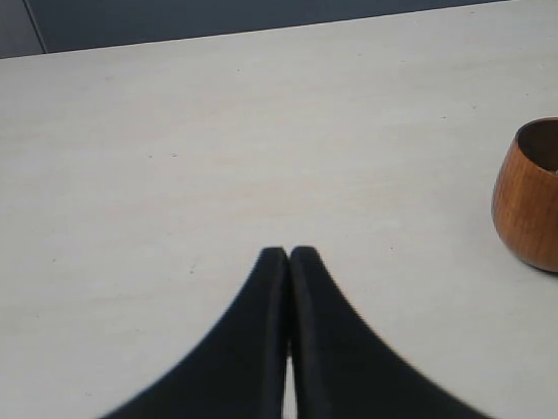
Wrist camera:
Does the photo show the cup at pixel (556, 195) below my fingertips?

no

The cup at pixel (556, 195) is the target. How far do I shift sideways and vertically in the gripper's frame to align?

0.146 metres to the right; 0.046 metres down

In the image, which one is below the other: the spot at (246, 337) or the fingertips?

the spot at (246, 337)

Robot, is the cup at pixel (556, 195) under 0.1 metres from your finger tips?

no

